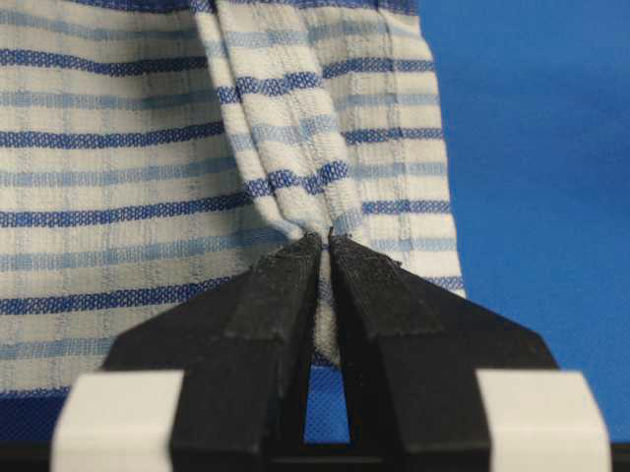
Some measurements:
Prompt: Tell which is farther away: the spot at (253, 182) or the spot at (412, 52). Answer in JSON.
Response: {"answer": "spot at (412, 52)"}

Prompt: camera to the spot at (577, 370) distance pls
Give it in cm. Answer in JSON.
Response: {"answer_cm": 22}

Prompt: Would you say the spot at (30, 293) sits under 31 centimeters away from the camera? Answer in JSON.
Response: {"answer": true}

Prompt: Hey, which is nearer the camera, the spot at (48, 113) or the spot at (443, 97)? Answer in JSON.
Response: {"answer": "spot at (48, 113)"}

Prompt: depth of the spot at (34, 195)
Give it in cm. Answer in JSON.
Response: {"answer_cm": 20}

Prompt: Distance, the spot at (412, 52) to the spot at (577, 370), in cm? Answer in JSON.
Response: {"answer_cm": 13}

